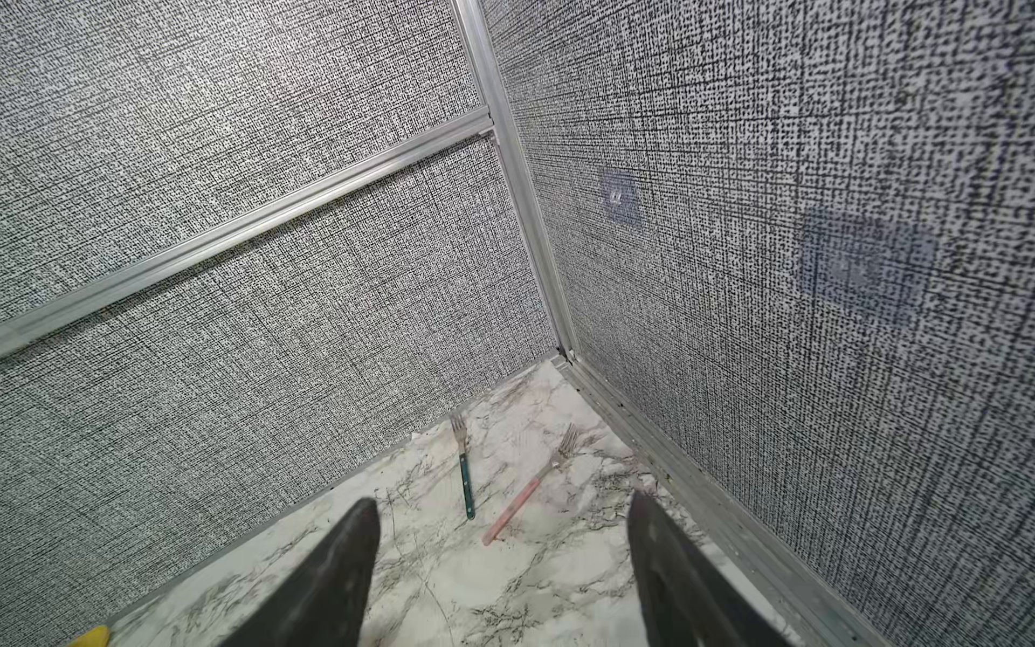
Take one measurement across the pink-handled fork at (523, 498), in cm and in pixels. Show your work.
Real span ≈ 21.3 cm
Opposite edges: (489, 544), (575, 432)
Span in pixels = √((575 − 489)² + (544 − 432)²) = 141 px
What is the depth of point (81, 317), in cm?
51.9
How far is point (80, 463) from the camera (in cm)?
58.6
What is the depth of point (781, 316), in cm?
30.5
